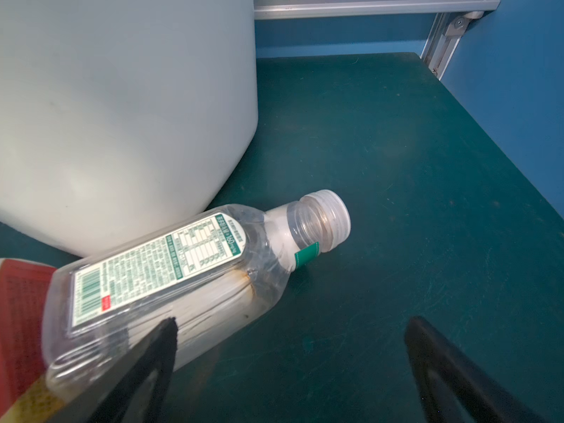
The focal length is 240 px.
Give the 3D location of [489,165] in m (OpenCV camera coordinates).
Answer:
(0.203, -0.042, 0.224)

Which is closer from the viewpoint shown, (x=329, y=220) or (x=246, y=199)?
(x=329, y=220)

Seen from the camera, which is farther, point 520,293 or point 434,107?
point 434,107

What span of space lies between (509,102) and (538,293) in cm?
22.4

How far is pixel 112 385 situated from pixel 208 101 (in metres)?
0.133

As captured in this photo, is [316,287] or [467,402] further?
[316,287]

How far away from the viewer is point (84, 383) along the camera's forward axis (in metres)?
0.099

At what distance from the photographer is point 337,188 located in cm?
21.5

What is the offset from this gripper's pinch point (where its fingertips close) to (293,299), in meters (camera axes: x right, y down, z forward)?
(0.007, 0.011, 0.068)

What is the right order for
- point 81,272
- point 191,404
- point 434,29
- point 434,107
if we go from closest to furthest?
point 81,272 → point 191,404 → point 434,107 → point 434,29

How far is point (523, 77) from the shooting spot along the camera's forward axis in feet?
0.816

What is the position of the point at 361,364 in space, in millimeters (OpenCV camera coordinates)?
(47, 84, 144)

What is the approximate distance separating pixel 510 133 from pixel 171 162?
36.7cm

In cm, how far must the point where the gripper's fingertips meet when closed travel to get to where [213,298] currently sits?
4.0

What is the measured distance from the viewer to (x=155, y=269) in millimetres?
112

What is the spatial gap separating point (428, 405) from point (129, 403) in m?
0.099

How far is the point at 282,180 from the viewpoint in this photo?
22.1 centimetres

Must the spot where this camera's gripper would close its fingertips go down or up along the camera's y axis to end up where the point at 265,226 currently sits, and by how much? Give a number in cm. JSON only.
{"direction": "up", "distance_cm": 3.6}

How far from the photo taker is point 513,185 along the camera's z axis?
0.210 m

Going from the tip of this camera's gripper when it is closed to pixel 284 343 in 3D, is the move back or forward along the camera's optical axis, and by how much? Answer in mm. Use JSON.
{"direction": "forward", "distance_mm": 54}

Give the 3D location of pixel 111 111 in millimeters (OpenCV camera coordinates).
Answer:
(-73, -41, 101)

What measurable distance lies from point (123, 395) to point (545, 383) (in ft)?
0.679

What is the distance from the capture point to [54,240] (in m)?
0.134

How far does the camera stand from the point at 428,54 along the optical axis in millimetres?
348

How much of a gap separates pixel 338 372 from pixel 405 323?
52mm

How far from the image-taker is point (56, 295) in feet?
0.345

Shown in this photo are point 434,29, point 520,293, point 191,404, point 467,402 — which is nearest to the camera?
point 467,402
